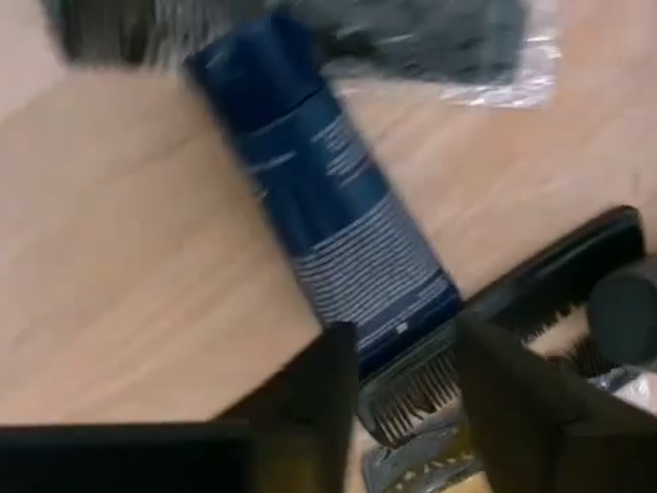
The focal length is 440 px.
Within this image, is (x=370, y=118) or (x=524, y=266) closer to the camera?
(x=370, y=118)

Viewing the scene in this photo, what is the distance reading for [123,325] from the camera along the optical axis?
123 millimetres

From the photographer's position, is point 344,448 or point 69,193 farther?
point 69,193

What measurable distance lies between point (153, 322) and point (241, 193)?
1.68 inches

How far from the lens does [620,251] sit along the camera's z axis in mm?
157

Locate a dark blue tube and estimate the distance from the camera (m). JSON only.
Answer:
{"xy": [325, 206], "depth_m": 0.112}

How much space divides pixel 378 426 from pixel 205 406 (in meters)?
0.056

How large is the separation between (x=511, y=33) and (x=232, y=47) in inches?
3.38

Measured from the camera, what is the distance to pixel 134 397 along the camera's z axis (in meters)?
0.128

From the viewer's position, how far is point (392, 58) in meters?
0.124

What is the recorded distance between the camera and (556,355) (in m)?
0.163

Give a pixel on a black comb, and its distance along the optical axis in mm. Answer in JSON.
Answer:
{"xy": [523, 315], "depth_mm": 151}

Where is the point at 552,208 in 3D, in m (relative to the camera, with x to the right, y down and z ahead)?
(0.079, -0.013, 0.151)

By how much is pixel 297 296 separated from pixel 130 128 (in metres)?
0.063

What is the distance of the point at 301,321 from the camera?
0.136 meters

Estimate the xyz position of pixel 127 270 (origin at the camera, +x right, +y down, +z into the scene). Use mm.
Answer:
(-52, 6, 120)

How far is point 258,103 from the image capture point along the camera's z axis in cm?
10.5

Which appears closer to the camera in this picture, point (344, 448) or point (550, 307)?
point (344, 448)

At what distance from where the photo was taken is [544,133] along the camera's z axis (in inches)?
5.64
